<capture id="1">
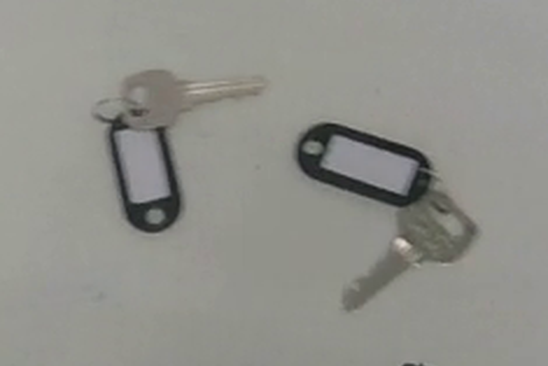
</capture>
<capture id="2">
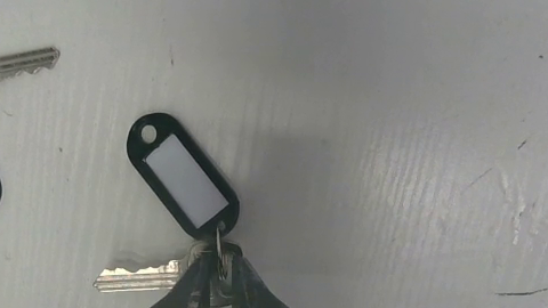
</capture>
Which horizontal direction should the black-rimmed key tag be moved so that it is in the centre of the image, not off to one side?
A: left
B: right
B
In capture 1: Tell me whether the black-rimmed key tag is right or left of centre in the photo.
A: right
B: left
A
